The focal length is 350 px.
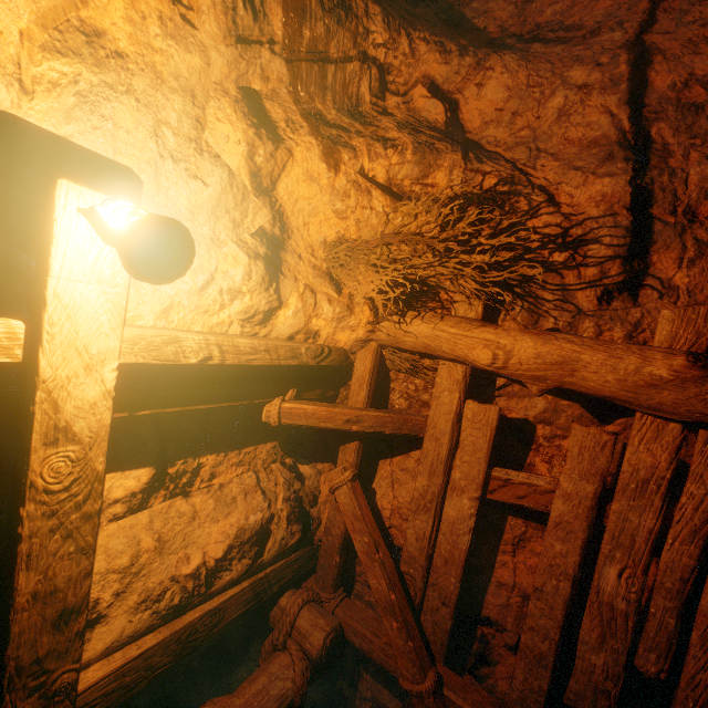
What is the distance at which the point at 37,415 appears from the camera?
1364 millimetres

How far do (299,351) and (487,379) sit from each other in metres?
1.66

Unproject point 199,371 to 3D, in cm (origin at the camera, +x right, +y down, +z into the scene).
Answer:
(-102, 11, 234)

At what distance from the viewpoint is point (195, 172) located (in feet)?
7.14

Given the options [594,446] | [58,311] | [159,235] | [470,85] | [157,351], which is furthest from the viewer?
[470,85]

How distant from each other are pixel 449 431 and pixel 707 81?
296 cm

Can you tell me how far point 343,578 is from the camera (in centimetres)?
332

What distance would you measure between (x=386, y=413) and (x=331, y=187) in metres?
1.85

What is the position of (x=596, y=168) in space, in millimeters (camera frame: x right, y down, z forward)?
(1782, -1360, 2598)

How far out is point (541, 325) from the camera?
2.77 metres

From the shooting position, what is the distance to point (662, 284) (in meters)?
2.49

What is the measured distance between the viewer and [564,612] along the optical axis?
2354 millimetres

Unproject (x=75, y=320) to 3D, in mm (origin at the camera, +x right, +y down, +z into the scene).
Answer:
(-1105, -134, 1406)

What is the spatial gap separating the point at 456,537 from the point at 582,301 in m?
2.06

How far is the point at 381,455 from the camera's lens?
352 centimetres

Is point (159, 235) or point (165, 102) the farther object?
point (165, 102)

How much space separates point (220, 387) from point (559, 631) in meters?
2.77

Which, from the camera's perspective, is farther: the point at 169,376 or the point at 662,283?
the point at 662,283

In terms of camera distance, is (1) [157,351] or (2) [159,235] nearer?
(2) [159,235]

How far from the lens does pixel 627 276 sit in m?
2.57

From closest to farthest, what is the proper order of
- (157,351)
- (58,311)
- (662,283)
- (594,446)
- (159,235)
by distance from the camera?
(159,235)
(58,311)
(157,351)
(594,446)
(662,283)

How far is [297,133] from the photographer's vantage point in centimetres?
252

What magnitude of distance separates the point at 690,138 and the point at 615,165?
46 cm
